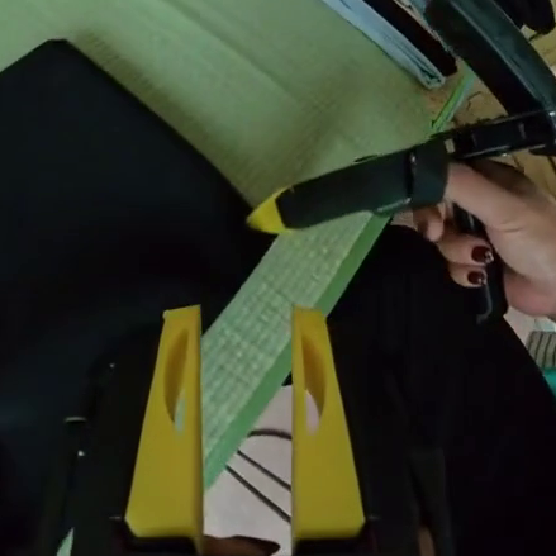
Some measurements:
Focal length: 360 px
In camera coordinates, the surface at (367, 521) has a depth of 5.9 cm.
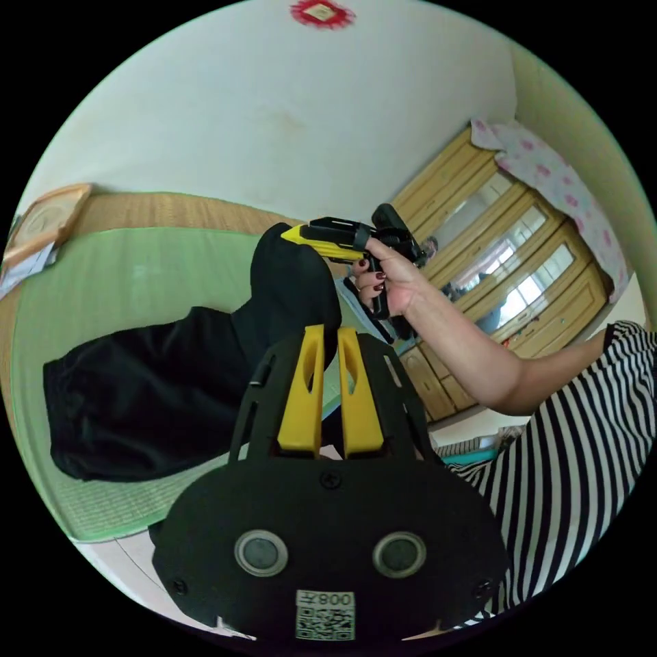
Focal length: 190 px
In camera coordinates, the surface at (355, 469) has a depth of 5.0 cm.
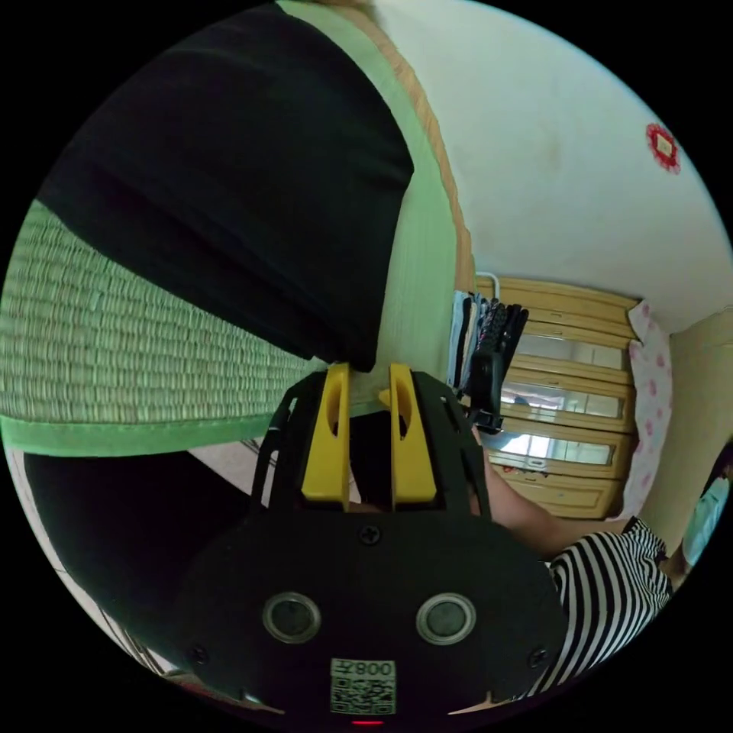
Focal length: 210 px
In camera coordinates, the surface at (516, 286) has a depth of 168.9 cm.
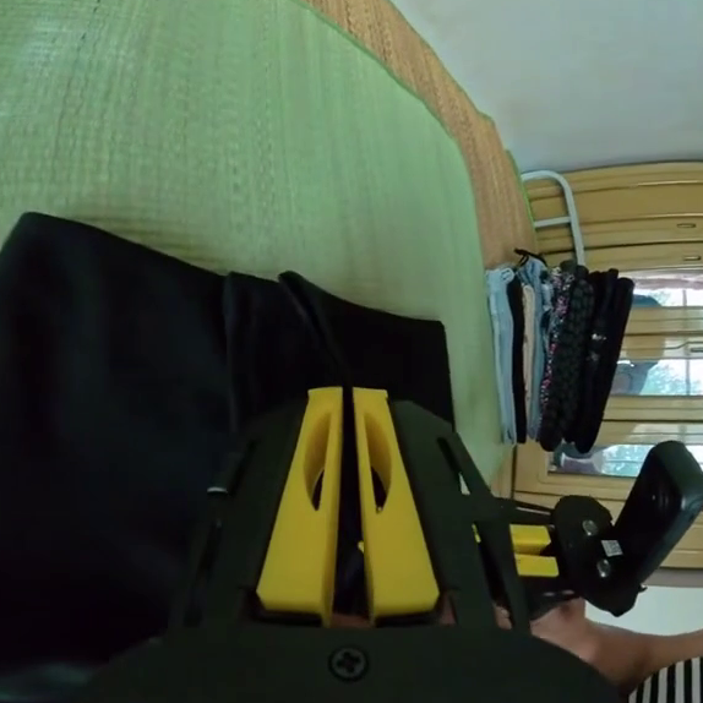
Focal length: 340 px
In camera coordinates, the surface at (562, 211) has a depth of 149.9 cm.
